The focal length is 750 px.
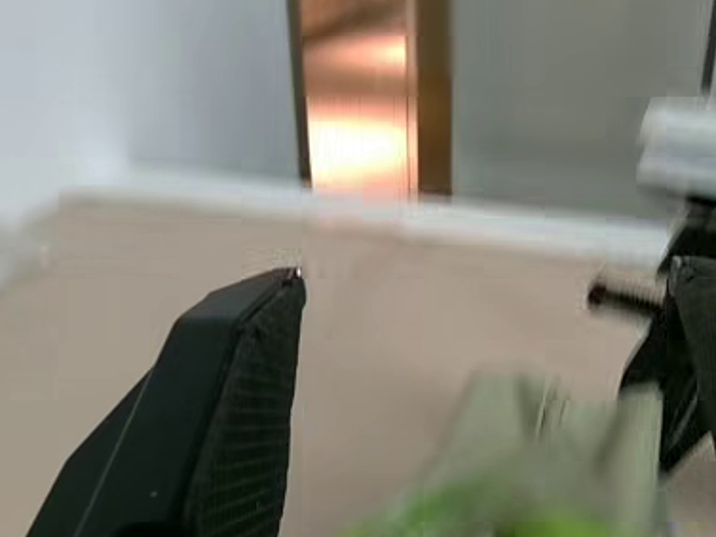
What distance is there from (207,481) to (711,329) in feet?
0.21

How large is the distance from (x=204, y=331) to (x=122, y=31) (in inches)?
34.54

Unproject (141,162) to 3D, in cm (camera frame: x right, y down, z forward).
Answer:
(-26.3, -13.2, 94.6)

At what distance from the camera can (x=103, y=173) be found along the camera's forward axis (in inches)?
34.91

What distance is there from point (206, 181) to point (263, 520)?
812 mm

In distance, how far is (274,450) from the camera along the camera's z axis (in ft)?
0.27

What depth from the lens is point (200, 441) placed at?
0.07 meters

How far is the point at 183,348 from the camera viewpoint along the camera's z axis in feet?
0.25

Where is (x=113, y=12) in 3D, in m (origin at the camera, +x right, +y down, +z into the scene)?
(-0.271, -0.286, 0.851)

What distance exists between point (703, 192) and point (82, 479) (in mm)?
233

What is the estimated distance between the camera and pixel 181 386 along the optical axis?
0.236 ft

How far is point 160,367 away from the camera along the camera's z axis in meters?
0.07

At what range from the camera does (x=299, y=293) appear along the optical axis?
106mm

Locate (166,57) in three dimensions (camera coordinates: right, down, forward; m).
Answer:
(-0.236, -0.264, 0.951)

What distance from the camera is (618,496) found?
196mm

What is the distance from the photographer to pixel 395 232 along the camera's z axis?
29.14 inches
